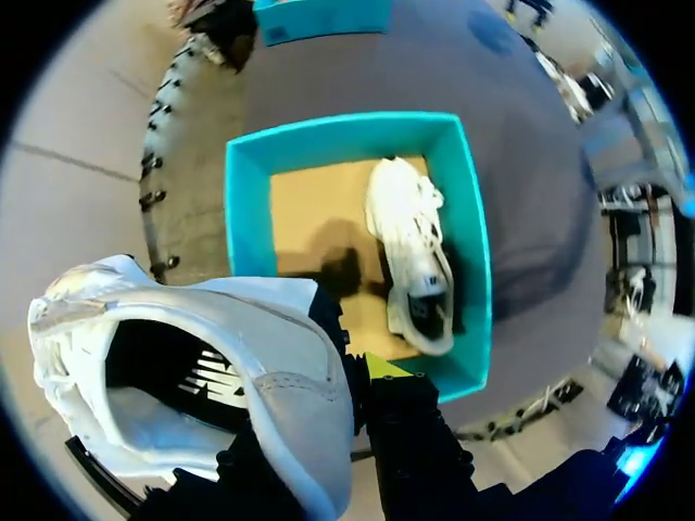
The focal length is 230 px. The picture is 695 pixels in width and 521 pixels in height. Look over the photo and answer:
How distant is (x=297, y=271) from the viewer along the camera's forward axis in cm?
37.5

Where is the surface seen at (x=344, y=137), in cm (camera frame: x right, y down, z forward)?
(-0.1, -17.3, 27.5)

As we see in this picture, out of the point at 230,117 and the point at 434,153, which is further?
the point at 230,117

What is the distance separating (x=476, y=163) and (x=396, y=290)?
31.0 cm

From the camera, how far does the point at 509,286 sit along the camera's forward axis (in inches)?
14.78

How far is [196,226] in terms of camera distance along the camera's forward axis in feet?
3.82

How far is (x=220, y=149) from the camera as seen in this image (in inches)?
44.64

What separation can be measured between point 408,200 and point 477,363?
0.24 m

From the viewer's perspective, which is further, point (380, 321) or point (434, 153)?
point (380, 321)

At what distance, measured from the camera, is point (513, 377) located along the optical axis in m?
0.39

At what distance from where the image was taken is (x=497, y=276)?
37.5 cm

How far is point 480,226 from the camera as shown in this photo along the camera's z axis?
234 mm

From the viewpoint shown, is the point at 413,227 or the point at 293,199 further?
the point at 293,199

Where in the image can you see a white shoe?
(218,369)

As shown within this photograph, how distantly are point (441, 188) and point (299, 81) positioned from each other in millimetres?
370

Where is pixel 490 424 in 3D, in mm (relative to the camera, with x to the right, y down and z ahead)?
(1113, 1226, 1183)

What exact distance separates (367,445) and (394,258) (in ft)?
1.40

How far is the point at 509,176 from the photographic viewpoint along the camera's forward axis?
36.4cm
